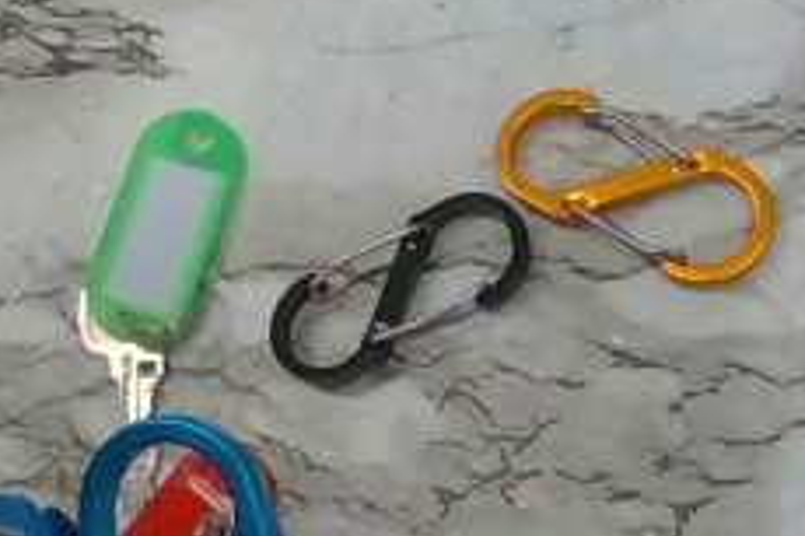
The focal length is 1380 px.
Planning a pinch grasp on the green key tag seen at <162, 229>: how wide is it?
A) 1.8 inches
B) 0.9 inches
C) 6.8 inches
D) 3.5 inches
B
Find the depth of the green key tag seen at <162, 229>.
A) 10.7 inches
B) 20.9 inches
A
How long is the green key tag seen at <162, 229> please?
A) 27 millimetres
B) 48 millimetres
B
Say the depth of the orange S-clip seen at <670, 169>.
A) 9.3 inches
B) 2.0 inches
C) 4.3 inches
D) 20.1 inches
A
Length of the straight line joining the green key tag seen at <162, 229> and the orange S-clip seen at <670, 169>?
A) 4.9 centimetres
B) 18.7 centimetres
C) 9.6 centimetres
C
